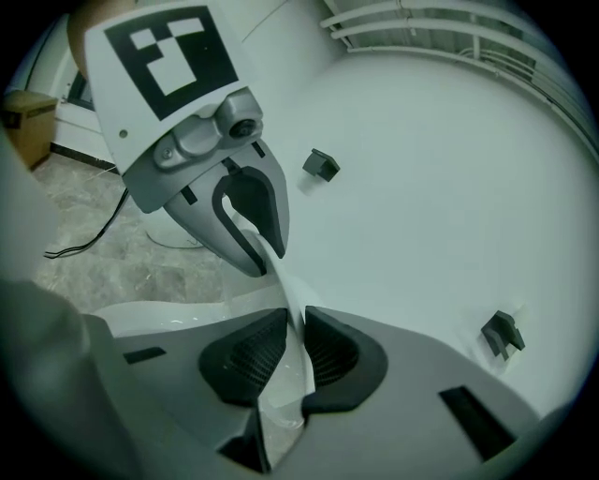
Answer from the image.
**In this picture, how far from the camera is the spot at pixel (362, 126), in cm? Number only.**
65.2

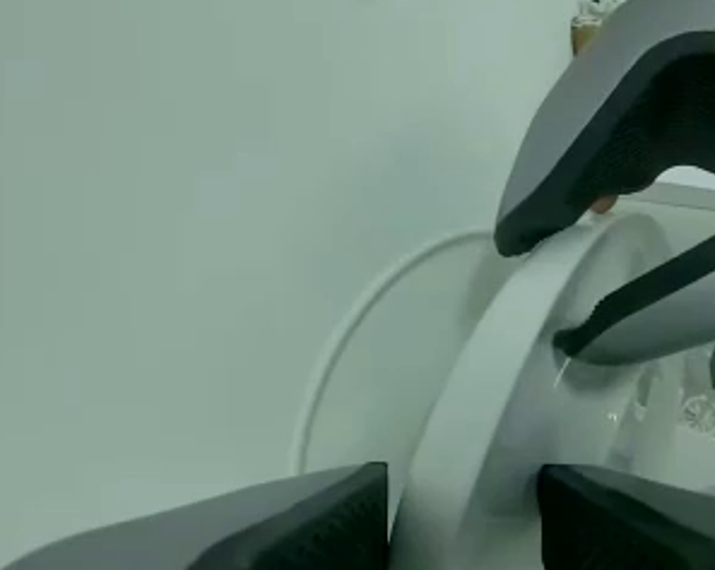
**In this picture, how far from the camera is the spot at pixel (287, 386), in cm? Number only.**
46.8

